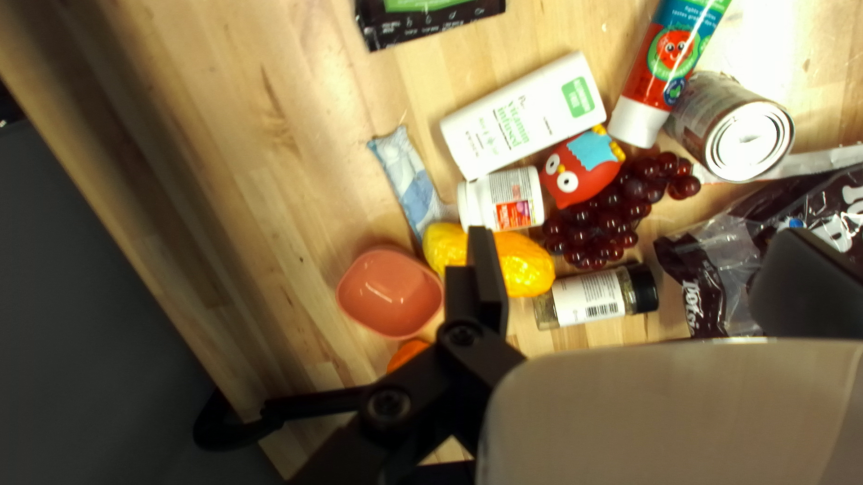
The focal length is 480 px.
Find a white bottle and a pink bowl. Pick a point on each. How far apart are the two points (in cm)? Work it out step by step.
White bottle: at (544, 108), depth: about 34.9 cm
Pink bowl: at (391, 288), depth: about 47.0 cm
Difference in the image plane: about 18.7 cm
Depth difference = 47.0 - 34.9 = 12.1 cm
Straight-line distance = sqrt(difference in the image plane^2 + depth difference^2) = sqrt(18.7^2 + 12.1^2) = 22.3 cm
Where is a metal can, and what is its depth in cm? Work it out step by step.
Position in the image: (729, 125)
Opposite edges: (678, 99), (780, 159)
Apparent span = sqrt((780 - 678)^2 + (159 - 99)^2) = 118 px
Physical span: about 7.7 cm
Depth = focal length * physical span / apparent span = 480 * 7.7 / 118 = 31.3 cm
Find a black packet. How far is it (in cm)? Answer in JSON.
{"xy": [393, 20], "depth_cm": 34.8}
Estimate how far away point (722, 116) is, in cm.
29.4
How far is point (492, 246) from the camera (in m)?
0.130
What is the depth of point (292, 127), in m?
0.406
